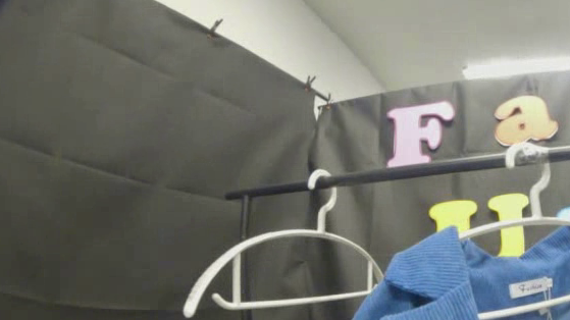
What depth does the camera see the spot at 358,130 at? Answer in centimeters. 144.3 cm.
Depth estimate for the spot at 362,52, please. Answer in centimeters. 300.9 cm.
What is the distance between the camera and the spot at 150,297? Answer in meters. 0.857 m.
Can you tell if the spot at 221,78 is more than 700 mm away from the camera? Yes.
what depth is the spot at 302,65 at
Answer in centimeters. 230.6 cm.
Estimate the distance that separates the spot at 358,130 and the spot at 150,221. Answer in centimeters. 97.0 cm.
